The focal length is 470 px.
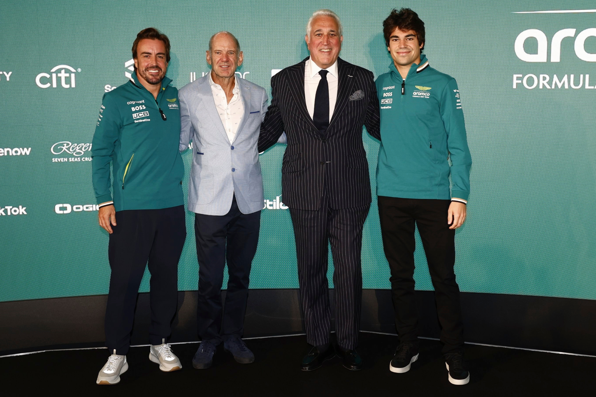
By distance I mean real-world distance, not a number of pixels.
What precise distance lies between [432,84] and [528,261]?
154cm

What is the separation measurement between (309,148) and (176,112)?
0.80 m

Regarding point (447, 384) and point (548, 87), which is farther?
point (548, 87)

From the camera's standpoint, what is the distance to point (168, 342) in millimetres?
3221

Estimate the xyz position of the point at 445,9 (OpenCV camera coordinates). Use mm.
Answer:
(993, -1270, 3131)

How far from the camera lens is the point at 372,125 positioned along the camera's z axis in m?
2.79

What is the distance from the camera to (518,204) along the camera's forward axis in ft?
10.5

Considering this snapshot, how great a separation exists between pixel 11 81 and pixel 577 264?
13.0ft

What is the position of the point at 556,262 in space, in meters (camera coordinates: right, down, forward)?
(1.78, 0.44, 3.21)

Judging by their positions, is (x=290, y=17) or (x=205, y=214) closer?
(x=205, y=214)

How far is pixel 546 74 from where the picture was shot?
309 cm

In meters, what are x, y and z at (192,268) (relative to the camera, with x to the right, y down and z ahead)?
(-0.75, 0.50, 3.32)

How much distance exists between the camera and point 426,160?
2545mm

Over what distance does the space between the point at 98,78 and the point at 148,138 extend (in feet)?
2.86

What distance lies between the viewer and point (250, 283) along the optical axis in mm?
3371

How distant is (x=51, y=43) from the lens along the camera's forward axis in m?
3.03

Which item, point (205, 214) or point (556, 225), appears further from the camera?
point (556, 225)

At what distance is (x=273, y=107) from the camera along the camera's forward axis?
278 cm

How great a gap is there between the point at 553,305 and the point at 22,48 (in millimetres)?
3920

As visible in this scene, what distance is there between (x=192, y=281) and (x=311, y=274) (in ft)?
3.46

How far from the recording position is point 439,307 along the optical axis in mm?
2633
